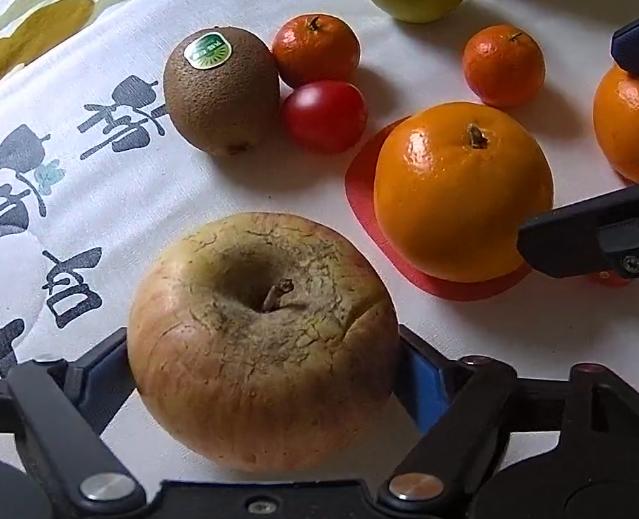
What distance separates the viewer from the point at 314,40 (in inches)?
8.07

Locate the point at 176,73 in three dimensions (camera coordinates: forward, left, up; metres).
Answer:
(0.196, 0.057, 0.075)

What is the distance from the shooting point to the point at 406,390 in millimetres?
121

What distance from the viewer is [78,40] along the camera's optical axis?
27.0 centimetres

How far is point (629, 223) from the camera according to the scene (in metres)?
0.095

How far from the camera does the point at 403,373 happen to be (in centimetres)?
12.3

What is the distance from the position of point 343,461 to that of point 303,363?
6.4 cm

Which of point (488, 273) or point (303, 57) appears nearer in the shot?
point (488, 273)

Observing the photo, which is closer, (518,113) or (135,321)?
(135,321)

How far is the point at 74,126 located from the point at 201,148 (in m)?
0.084

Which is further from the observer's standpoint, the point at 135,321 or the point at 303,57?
the point at 303,57

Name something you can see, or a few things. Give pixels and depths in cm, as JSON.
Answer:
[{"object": "cloth", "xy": [146, 181], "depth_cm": 21.4}, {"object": "apple", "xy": [263, 342], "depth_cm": 10.9}]

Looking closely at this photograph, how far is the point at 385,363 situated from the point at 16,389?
0.078m

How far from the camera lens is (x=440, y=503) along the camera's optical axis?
2.46 inches

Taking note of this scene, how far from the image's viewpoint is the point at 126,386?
0.119 meters

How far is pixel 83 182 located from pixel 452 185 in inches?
6.36

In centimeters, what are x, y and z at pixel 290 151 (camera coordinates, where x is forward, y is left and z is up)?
(21.3, 1.2, 4.4)

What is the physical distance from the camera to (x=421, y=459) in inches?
2.83
